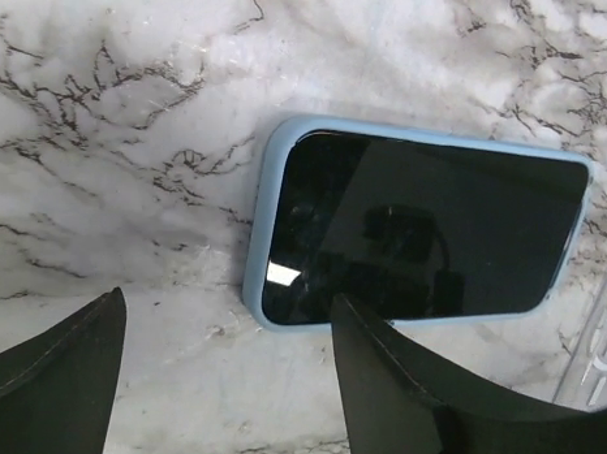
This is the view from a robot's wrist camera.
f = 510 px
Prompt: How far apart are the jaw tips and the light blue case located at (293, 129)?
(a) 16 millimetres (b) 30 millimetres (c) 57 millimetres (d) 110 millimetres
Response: (c) 57 millimetres

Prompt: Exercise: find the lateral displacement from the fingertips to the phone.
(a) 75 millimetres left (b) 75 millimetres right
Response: (b) 75 millimetres right

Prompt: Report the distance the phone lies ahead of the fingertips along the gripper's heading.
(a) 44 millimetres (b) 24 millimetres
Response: (a) 44 millimetres

